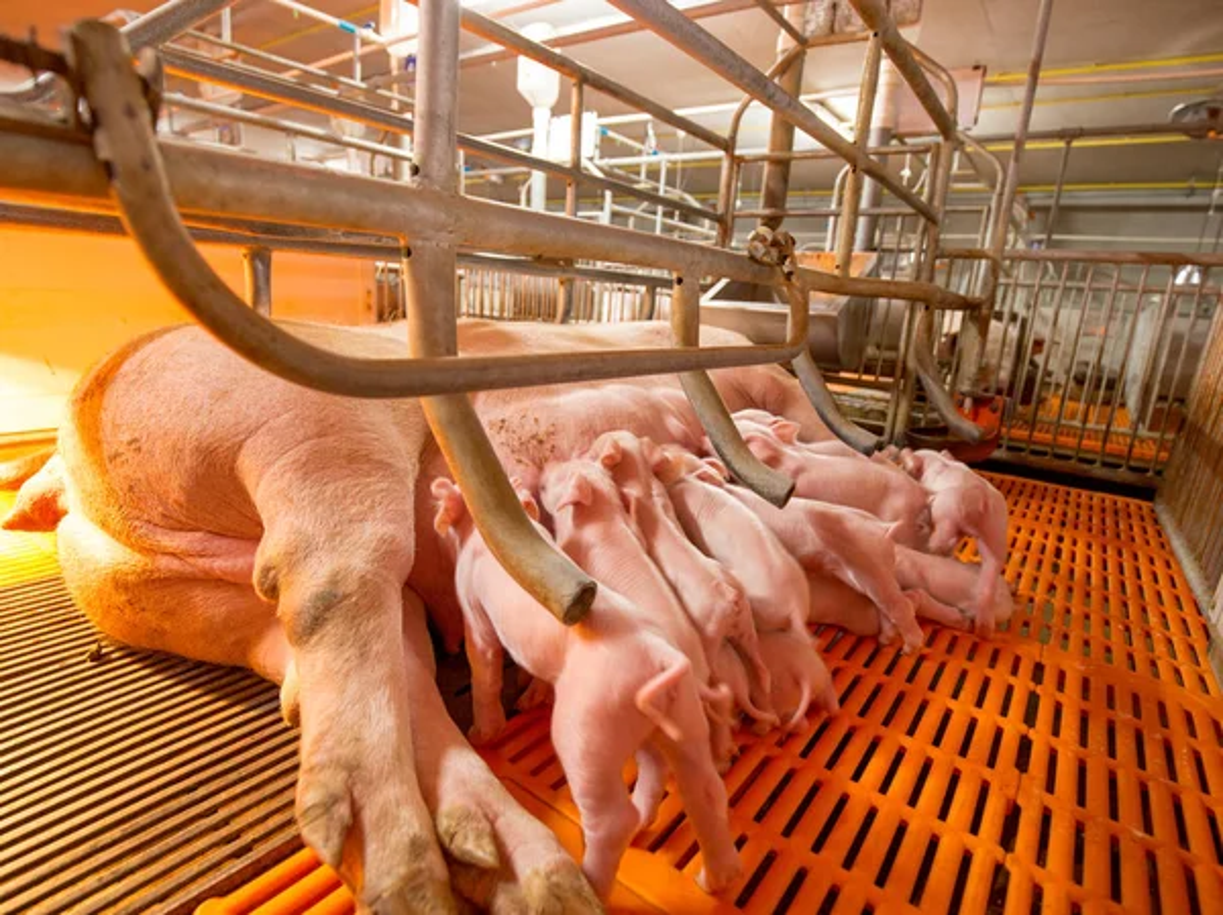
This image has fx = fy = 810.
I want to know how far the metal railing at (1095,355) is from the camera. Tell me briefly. Estimated at 1995 mm.
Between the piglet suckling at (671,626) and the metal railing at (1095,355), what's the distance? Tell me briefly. ~1853 mm
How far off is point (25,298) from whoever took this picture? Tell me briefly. Roughly 1325 mm from the viewpoint.
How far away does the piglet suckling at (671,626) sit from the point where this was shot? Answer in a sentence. It's roughly 594 mm from the lens.
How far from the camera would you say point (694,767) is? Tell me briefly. 517 mm from the camera.
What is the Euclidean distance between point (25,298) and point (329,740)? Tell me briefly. Close to 1218 mm.
